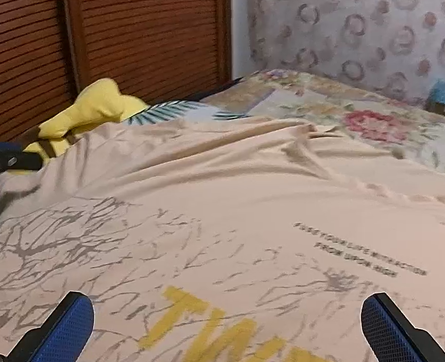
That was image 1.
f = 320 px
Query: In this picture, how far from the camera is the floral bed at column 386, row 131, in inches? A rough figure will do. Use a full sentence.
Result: From the lens, the floral bed at column 386, row 131 is about 41 inches away.
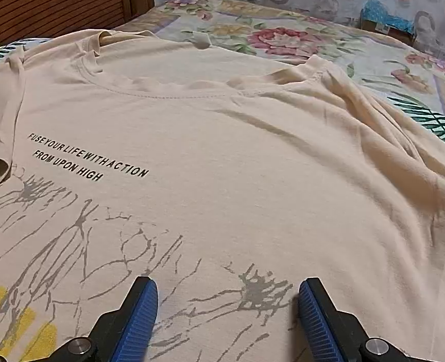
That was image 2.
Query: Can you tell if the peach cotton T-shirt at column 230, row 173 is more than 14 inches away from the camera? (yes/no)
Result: No.
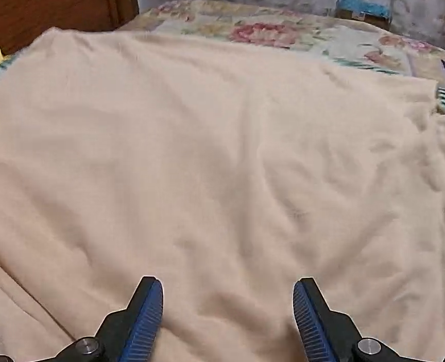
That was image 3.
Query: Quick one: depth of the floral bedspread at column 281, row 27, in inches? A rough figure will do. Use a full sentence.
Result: The distance from the camera to the floral bedspread at column 281, row 27 is 47 inches.
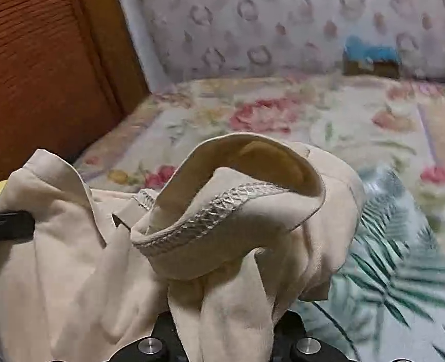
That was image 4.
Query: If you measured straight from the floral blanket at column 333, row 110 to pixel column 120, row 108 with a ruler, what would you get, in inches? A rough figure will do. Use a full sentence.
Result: The actual distance between the floral blanket at column 333, row 110 and pixel column 120, row 108 is close to 37 inches.
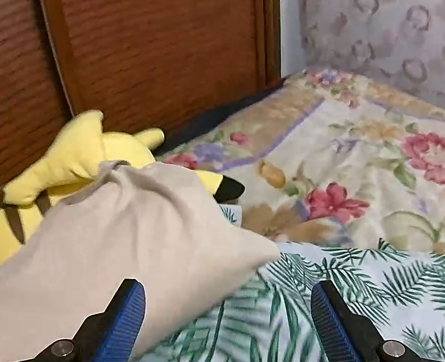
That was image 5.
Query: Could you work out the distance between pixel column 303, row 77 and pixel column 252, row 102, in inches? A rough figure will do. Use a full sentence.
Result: The estimated distance from pixel column 252, row 102 to pixel column 303, row 77 is 12 inches.
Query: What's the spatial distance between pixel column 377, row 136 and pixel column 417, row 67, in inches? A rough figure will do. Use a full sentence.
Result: Going straight from pixel column 377, row 136 to pixel column 417, row 67 covers 38 inches.
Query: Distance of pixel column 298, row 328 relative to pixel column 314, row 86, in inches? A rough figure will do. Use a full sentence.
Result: A string stretched from pixel column 314, row 86 to pixel column 298, row 328 would measure 44 inches.
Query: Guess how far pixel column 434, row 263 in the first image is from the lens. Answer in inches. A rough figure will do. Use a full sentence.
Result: The distance between the lens and pixel column 434, row 263 in the first image is 9 inches.
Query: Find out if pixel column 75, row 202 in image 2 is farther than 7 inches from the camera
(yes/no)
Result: No.
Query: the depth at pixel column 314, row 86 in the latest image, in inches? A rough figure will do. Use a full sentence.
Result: Relative to the camera, pixel column 314, row 86 in the latest image sits at a depth of 46 inches.
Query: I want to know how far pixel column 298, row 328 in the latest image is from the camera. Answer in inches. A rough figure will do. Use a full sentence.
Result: The picture puts pixel column 298, row 328 in the latest image at a depth of 9 inches.
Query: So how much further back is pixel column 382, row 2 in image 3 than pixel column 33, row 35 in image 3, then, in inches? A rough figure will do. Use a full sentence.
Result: From the viewpoint, pixel column 382, row 2 in image 3 is farther than pixel column 33, row 35 in image 3 by approximately 27 inches.
